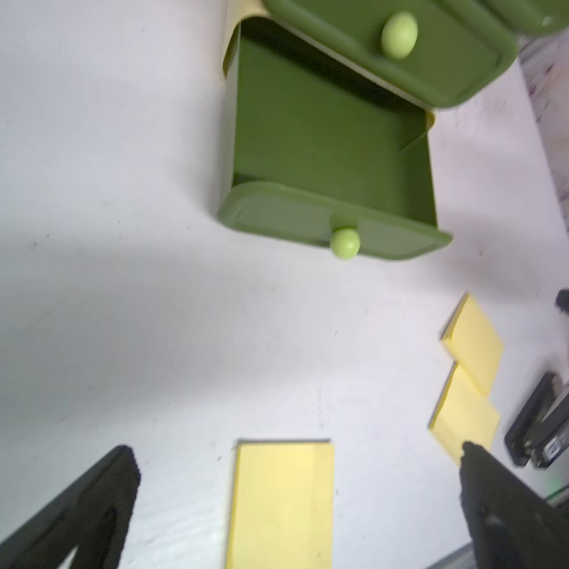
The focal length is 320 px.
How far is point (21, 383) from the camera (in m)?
0.169
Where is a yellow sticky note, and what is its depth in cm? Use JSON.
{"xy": [280, 532], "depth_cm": 21.4}
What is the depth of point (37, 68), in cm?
20.6
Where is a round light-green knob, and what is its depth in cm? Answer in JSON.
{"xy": [400, 30], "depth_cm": 20.7}
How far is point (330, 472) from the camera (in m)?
0.240
